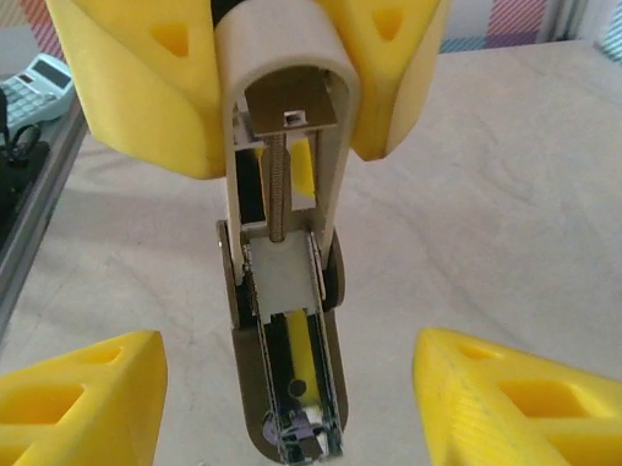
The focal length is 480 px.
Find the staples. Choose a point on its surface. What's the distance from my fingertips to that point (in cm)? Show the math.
Where the fingertips would meet: at (288, 356), depth ≈ 9.3 cm
Staples: at (284, 272), depth ≈ 10.5 cm
Ahead = object depth - fingertip depth = 10.5 - 9.3 = 1.2 cm
Right of the fingertips ≈ -0.1 cm
Down from the fingertips ≈ -1.4 cm
Total distance = √(ahead² + right² + down²) = √(1.2² + (-0.1)² + (-1.4)²) = 1.8 cm
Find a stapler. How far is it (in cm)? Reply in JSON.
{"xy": [284, 394], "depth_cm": 11.0}
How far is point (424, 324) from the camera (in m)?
0.359
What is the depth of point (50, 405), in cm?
7.2
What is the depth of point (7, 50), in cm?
72.5
